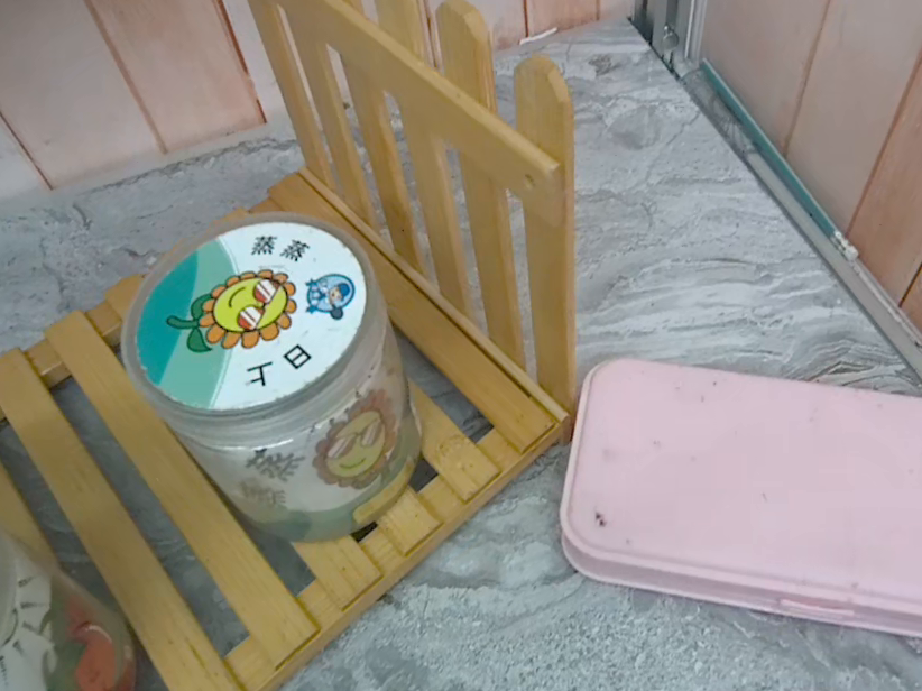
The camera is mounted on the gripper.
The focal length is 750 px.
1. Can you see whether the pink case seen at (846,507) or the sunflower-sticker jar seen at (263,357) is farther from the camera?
the pink case
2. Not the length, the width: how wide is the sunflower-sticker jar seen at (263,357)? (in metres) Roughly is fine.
0.08 metres
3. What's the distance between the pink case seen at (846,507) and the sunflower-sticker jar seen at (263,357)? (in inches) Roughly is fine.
9 inches
